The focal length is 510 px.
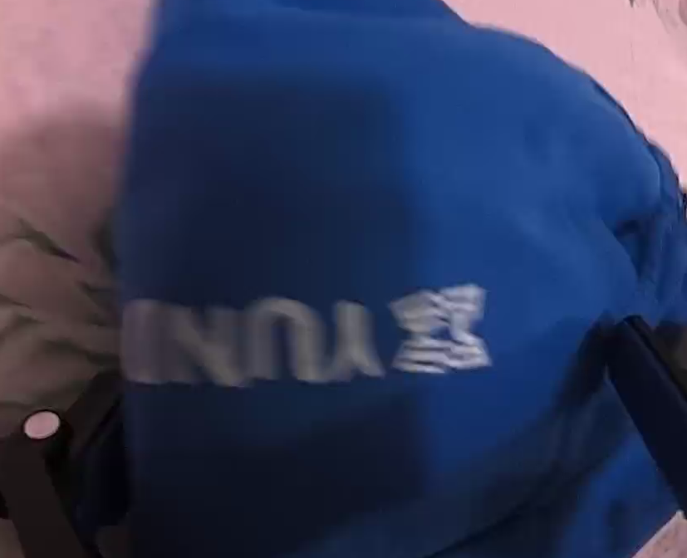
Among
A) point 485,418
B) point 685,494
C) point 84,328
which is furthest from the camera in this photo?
point 84,328

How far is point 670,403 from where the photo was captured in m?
0.08

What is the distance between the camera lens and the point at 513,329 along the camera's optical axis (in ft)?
0.31

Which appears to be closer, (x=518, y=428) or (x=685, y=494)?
(x=685, y=494)

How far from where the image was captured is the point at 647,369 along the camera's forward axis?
0.09 m

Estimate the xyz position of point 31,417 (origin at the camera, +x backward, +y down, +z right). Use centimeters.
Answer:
(-7.6, 2.7, -5.5)

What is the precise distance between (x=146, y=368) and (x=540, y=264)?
0.251ft

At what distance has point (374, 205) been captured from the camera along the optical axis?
0.274 feet

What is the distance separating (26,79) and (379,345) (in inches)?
4.75

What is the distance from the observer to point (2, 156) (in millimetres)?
110

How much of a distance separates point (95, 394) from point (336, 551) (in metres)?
0.05

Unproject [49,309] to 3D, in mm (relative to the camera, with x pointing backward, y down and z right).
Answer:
(-109, 10, -71)

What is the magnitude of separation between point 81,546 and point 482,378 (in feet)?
0.24

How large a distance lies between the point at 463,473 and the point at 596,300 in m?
0.05

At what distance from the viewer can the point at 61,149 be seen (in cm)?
12.0

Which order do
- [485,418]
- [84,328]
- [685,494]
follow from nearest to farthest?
[685,494] → [485,418] → [84,328]

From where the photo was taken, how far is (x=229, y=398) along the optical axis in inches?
3.23

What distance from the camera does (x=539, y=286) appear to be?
9.6 cm

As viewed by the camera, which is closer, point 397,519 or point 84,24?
point 397,519

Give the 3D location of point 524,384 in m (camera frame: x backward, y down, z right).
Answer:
(-0.096, 0.022, 0.035)

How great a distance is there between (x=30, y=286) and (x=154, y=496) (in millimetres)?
59

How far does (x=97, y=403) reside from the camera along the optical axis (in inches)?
3.30

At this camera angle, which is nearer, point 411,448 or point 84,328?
point 411,448
